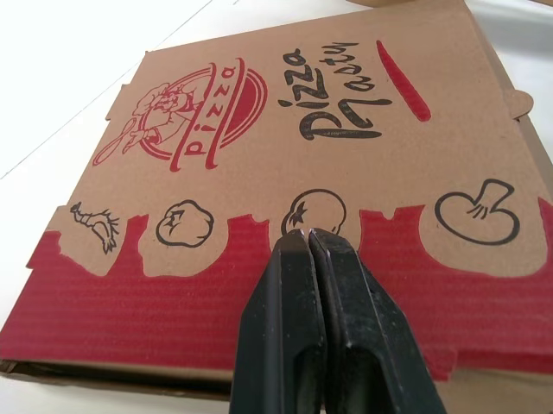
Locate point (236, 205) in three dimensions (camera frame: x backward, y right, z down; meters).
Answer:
(-0.119, -0.015, 0.000)

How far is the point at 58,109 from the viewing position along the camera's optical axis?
26.7 cm

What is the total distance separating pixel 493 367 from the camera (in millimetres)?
78

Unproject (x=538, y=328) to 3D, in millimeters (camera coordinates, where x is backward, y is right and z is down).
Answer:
(-79, 61, 29)

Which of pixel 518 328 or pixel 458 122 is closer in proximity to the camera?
pixel 518 328

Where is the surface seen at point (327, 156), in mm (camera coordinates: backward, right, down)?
(-123, 17, -18)

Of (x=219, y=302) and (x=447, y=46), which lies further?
(x=447, y=46)

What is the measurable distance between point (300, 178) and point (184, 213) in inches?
1.74

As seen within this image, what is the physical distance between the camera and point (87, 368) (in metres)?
0.11

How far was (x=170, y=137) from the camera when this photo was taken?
0.16 meters

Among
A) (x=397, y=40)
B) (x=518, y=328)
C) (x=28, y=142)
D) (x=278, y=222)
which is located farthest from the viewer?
(x=28, y=142)

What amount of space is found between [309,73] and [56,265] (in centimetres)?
13.3

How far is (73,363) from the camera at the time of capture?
0.346 ft

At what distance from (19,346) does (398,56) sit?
186mm

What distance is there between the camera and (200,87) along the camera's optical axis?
0.587ft

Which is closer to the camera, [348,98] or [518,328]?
[518,328]

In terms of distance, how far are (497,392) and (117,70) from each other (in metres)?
0.33

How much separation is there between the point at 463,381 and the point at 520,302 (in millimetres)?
24

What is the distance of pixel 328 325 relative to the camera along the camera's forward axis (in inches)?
2.49

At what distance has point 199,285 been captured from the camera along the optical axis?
10.6cm

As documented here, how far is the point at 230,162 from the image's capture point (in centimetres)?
13.2

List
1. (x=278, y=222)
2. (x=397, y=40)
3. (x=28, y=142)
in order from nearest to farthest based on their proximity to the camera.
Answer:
(x=278, y=222), (x=397, y=40), (x=28, y=142)

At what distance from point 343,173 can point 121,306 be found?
0.09 m
